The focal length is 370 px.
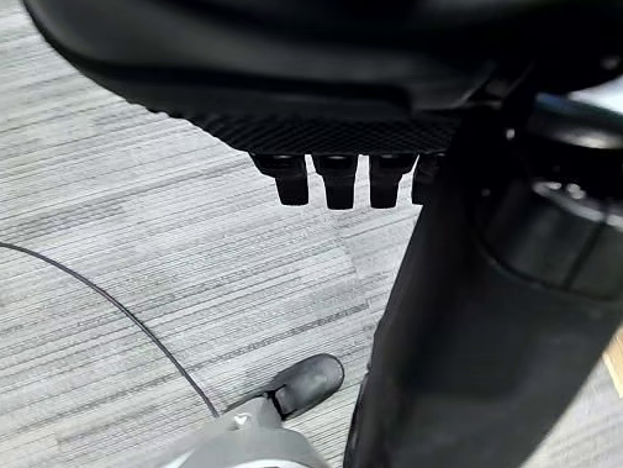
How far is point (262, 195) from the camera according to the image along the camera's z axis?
63.4 cm

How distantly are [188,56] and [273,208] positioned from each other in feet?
1.89

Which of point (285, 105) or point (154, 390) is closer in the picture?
point (285, 105)

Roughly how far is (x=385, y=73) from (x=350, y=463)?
0.09 metres

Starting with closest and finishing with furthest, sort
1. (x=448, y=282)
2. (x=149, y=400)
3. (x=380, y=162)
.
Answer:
(x=448, y=282) → (x=380, y=162) → (x=149, y=400)

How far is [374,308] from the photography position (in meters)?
0.60

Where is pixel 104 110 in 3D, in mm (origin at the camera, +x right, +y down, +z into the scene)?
(-328, -197, 661)

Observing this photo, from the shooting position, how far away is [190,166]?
0.64 meters

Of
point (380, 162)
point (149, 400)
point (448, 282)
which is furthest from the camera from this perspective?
point (149, 400)

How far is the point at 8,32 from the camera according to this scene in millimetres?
684

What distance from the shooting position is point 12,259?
613 millimetres

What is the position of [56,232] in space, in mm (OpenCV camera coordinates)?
(-380, 0, 621)

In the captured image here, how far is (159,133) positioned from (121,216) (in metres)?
0.15

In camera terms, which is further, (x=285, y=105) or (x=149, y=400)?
(x=149, y=400)

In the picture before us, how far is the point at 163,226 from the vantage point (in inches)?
24.57

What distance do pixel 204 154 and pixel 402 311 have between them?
2.066ft

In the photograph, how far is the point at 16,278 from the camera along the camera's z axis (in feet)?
1.99

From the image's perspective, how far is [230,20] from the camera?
4.9cm

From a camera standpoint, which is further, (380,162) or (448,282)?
(380,162)

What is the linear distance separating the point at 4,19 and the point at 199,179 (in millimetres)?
417

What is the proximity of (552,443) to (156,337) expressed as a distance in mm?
657

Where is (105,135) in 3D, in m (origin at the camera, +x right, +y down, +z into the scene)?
(-0.323, -0.156, 0.653)

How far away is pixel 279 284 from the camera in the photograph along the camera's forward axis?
1.987 feet
